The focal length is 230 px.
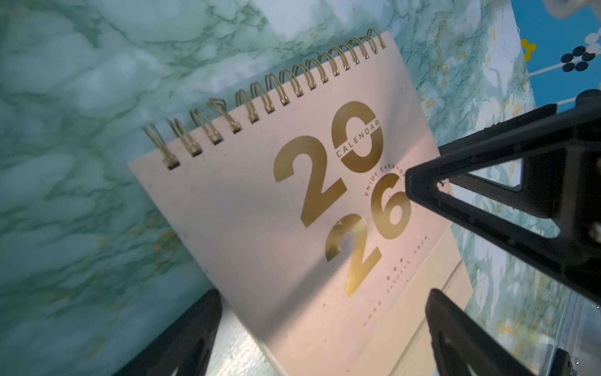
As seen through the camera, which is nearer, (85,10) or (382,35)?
(85,10)

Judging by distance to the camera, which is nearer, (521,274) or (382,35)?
(382,35)

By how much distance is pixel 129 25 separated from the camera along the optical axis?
8.4cm

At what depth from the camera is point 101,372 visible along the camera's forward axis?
0.086 m

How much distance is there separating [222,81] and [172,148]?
0.112 ft

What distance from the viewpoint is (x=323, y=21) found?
12.0cm

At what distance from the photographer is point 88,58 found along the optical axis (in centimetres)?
8.0

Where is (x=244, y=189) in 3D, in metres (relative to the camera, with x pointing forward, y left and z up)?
(0.097, 0.023, 0.000)

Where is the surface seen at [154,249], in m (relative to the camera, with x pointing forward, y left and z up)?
(0.091, 0.054, -0.021)

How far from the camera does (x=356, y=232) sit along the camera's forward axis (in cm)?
12.3

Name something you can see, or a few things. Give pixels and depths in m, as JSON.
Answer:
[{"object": "peach calendar", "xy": [265, 211], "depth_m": 0.101}]

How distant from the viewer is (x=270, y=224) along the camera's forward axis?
102mm

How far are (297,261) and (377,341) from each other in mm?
76

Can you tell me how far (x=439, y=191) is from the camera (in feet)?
0.343

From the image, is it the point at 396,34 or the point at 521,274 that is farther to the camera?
the point at 521,274

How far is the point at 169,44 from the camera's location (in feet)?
0.294

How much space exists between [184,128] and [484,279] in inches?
10.77
